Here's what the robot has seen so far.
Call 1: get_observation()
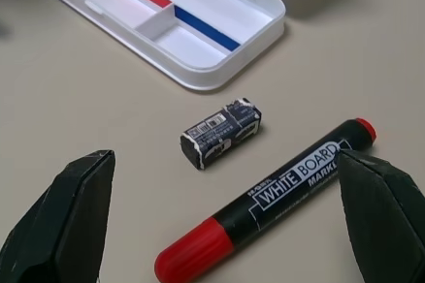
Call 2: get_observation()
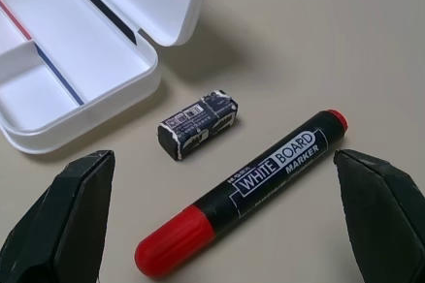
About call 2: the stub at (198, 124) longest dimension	4.5cm.
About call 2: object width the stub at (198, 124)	1.9cm.
